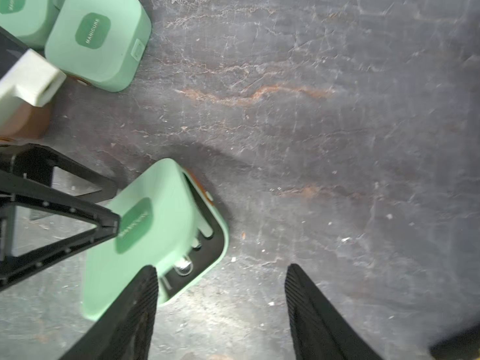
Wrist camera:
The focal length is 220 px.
Quick check: fingertips to the black insert at 214,240, along the approach axis, how far?
Roughly 10.6 centimeters.
How far across, left or right, is the black insert at 214,240 from the jaws?
1.0 centimeters left.
